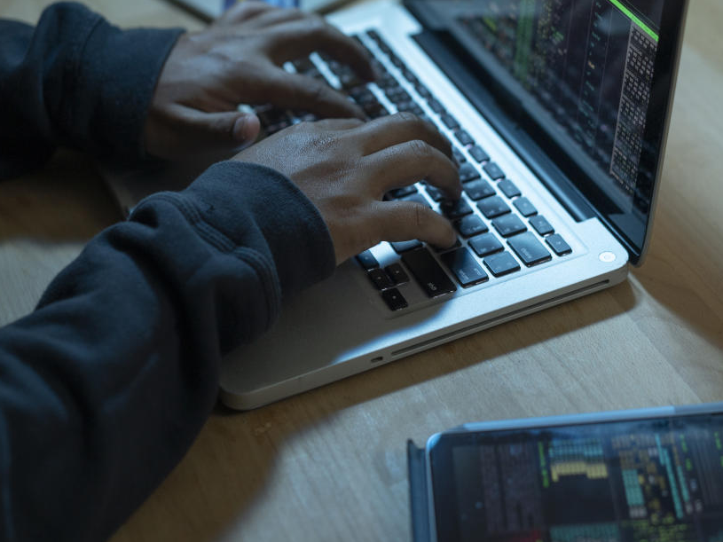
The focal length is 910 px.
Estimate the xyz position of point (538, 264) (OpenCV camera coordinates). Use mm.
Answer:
(132, -5, 677)

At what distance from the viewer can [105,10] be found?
96cm

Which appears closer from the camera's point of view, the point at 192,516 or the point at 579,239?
the point at 192,516

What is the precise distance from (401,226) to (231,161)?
131mm

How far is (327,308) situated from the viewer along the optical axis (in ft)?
2.15

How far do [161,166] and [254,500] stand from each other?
32cm

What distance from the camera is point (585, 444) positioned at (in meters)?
0.56

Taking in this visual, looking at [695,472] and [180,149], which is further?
[180,149]

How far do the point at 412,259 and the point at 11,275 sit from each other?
317 mm

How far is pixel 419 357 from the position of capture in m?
0.66

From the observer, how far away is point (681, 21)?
0.55m

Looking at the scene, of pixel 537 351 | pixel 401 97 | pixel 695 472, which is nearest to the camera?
pixel 695 472

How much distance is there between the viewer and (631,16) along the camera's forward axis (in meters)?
0.61

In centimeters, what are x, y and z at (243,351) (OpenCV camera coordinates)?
(-8, 6, 63)

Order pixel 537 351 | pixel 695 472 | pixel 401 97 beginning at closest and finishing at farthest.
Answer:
pixel 695 472 < pixel 537 351 < pixel 401 97

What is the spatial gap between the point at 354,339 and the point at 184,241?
139 mm

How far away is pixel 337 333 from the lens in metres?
0.64

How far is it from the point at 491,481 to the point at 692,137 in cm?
42

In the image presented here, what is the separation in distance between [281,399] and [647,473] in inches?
9.6

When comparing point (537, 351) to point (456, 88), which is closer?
point (537, 351)

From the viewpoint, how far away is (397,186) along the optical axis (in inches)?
27.2

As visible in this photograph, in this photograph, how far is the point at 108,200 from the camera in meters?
0.79

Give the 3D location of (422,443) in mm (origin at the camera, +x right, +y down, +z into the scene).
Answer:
(41, 114, 608)
